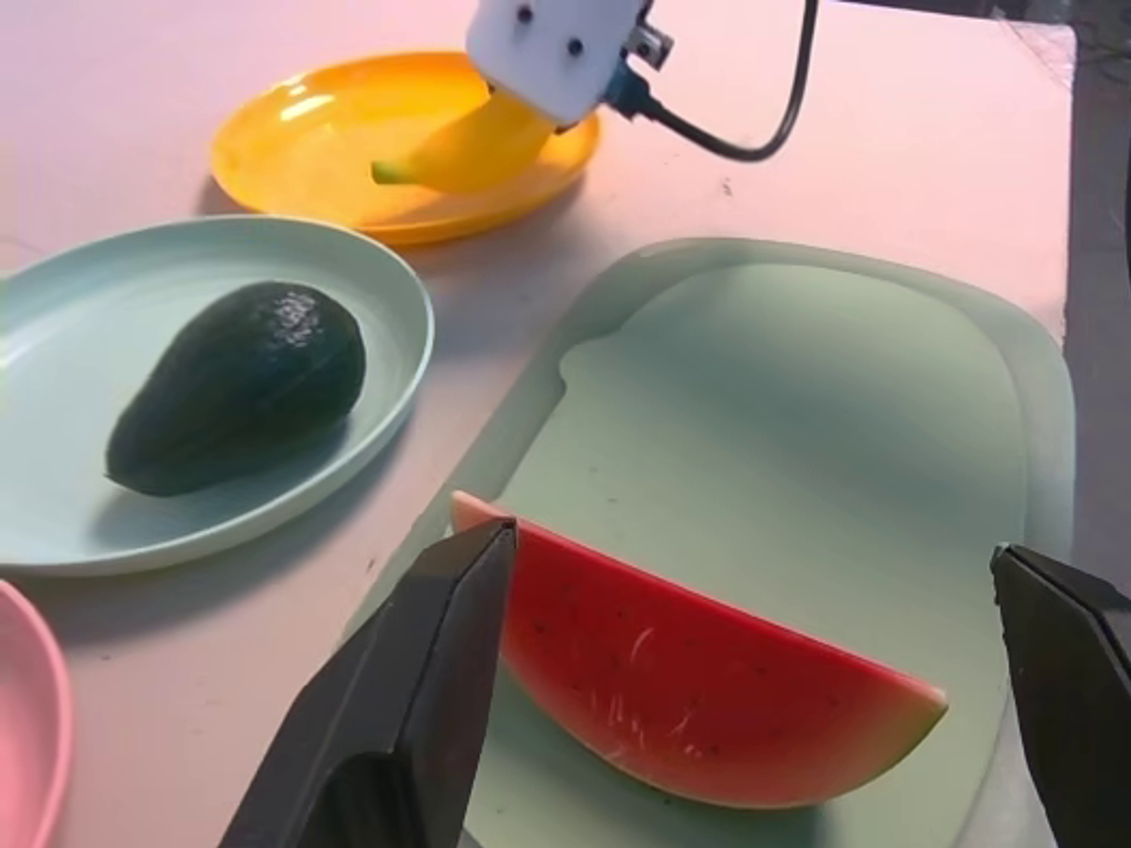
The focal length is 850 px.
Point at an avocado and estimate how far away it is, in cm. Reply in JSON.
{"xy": [264, 373], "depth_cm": 27.6}
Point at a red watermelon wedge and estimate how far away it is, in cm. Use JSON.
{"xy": [716, 705], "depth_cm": 19.6}
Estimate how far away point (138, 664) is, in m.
0.253
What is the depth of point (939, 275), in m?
0.389
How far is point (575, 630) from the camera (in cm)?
20.8
